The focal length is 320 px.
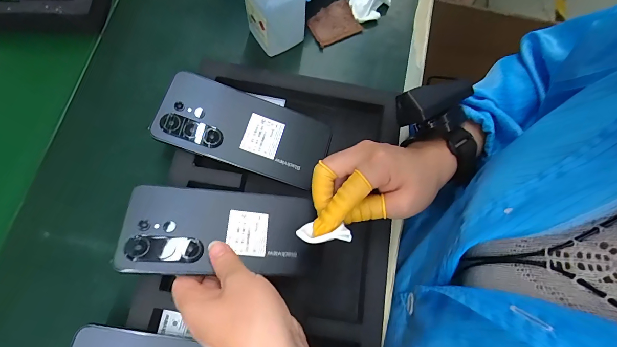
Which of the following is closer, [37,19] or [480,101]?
[480,101]

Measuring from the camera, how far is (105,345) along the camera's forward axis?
258 millimetres

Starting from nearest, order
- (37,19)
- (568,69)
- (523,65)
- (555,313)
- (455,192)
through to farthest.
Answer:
(555,313) < (568,69) < (455,192) < (523,65) < (37,19)

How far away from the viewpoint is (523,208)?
0.199 m

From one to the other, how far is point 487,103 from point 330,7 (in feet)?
0.744

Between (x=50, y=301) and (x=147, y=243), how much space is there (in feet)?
0.452

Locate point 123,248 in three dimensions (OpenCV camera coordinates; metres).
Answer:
(-0.148, 0.060, 0.258)

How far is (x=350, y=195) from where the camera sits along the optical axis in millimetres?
250

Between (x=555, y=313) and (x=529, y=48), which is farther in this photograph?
(x=529, y=48)

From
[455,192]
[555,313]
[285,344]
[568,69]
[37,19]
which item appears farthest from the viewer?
[37,19]

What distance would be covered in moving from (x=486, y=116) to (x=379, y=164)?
0.124m

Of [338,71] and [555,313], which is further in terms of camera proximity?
[338,71]

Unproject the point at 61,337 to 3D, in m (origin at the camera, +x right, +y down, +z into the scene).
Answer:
(-0.229, 0.151, 0.300)

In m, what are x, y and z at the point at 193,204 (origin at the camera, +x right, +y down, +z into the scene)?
(-0.104, 0.028, 0.290)

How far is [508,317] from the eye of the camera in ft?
0.587

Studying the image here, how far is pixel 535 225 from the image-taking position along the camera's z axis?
0.619ft

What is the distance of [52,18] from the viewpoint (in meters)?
0.384

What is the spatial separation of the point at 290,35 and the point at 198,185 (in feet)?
0.658

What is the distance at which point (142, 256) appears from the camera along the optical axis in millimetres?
258

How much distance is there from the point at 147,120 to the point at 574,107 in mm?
394

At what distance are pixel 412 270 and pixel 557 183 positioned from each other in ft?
0.554

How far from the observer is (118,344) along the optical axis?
0.261m

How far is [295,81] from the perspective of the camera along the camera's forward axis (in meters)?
0.345
